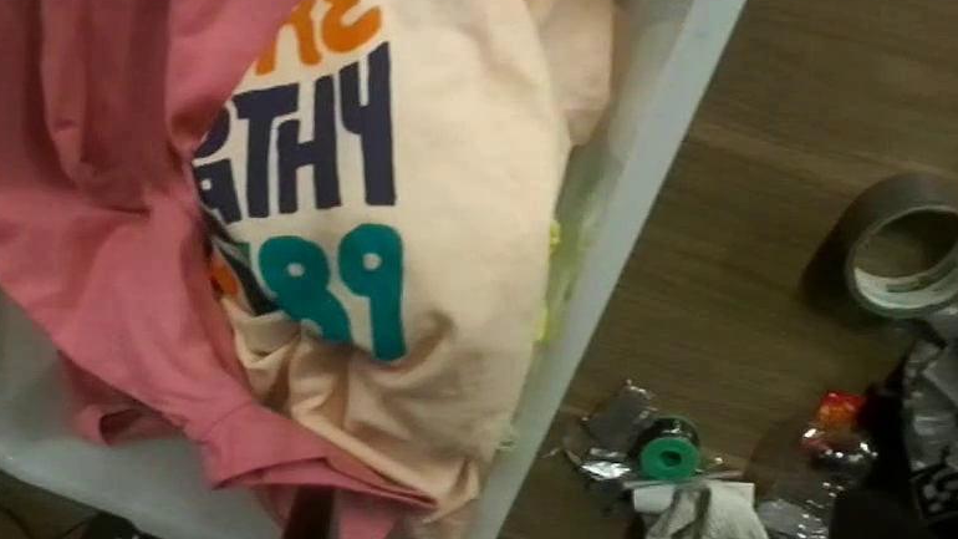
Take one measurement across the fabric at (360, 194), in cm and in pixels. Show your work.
Physical size ≈ 12.5 cm
Opposite edges: (199, 148), (549, 250)
Apparent size = √((549 − 199)² + (250 − 148)²) = 365 px
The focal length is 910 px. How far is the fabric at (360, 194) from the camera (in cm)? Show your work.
Distance from the camera = focal length × physical size / apparent size = 910 × 12.5 / 365 = 31.2 cm
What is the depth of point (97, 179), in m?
0.377
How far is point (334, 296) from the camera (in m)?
0.315
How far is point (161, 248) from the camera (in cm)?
36.7
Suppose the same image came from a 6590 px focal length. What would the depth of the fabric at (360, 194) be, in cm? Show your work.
Distance from the camera = focal length × physical size / apparent size = 6590 × 12.5 / 365 = 225.7 cm
